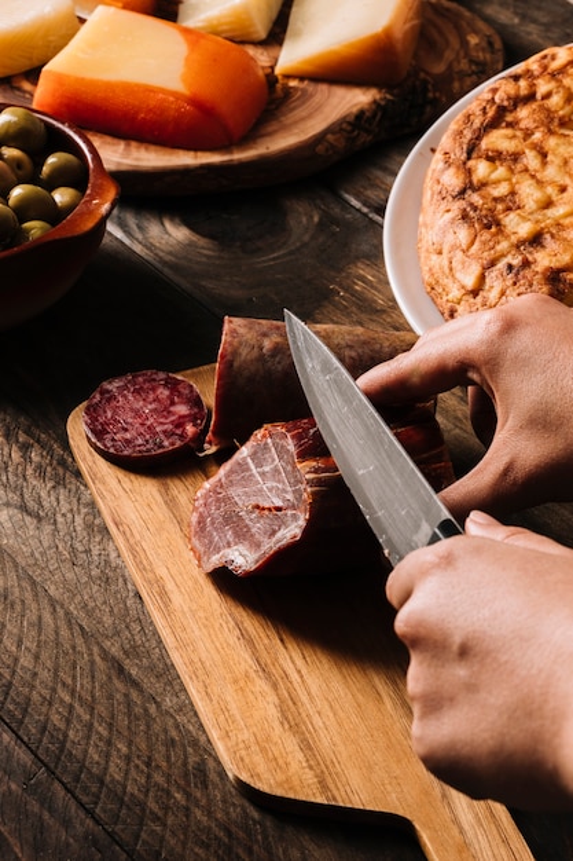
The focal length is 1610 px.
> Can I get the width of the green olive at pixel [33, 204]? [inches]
0.9 inches
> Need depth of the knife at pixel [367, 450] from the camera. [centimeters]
75.3 centimeters
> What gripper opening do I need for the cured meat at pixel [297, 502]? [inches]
3.0 inches
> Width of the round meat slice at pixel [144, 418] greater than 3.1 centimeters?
yes
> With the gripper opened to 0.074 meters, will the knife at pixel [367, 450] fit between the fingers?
yes
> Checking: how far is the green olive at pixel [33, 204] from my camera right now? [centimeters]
92.5 centimeters
